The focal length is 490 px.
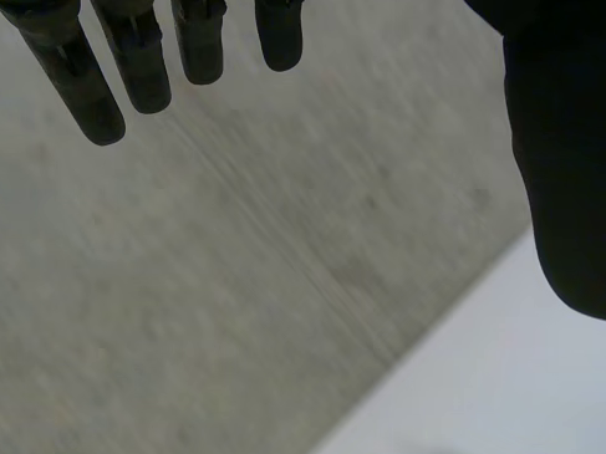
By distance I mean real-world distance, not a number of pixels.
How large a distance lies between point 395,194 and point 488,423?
0.966 feet

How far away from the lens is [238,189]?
51.9 cm

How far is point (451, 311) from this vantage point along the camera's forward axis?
21.29 inches

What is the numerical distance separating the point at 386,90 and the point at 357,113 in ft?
0.159

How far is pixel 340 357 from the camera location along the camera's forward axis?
19.94 inches

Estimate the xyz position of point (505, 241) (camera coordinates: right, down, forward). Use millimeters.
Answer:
(238, 18, 575)

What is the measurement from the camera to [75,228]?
1.558 ft

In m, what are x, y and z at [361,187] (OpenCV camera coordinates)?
(0.065, -0.044, 0.550)

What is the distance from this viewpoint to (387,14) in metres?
0.602

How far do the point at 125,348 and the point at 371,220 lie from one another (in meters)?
0.289

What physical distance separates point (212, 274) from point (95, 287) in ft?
0.372

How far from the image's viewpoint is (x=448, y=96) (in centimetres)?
59.8

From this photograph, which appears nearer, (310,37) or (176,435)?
(176,435)

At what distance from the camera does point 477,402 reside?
1.132 ft

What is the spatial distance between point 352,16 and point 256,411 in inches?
18.09

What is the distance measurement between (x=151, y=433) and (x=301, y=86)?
397mm

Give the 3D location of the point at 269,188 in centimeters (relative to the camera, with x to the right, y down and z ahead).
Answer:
(-3.6, -4.1, 52.7)

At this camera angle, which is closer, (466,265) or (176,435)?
(176,435)

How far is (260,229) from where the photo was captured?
0.516 m

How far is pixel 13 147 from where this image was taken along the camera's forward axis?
1.568ft
